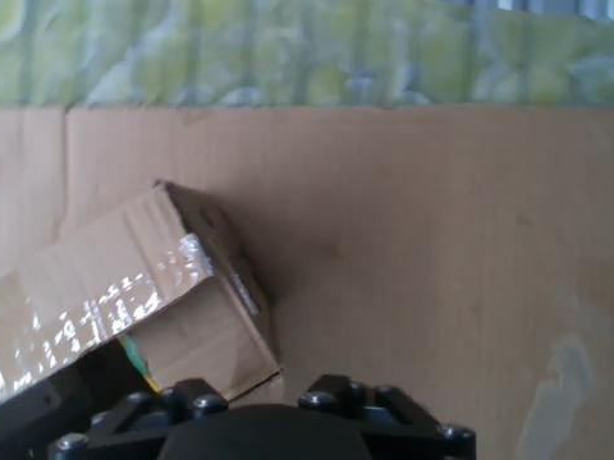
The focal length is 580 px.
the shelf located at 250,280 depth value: not in frame
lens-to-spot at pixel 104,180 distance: 39.0 cm
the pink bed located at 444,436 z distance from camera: can't see any pink bed
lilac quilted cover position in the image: can't see any lilac quilted cover
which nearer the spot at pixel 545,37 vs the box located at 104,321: the box located at 104,321
